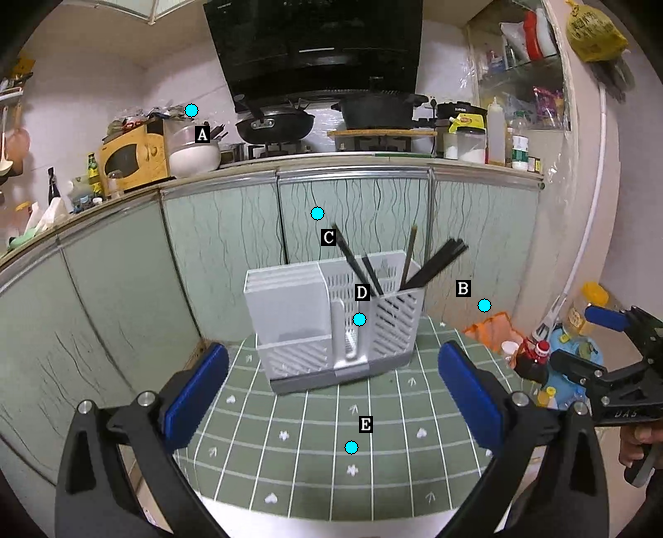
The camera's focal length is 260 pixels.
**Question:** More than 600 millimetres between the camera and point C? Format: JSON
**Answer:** {"estimate": true}

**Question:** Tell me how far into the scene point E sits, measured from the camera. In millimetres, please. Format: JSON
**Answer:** {"estimate_mm": 285}

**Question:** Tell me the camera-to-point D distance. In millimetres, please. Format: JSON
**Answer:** {"estimate_mm": 338}

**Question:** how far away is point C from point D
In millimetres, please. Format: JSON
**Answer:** {"estimate_mm": 478}

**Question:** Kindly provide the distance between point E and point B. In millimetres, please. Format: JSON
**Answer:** {"estimate_mm": 786}

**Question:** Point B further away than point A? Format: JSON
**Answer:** {"estimate": false}

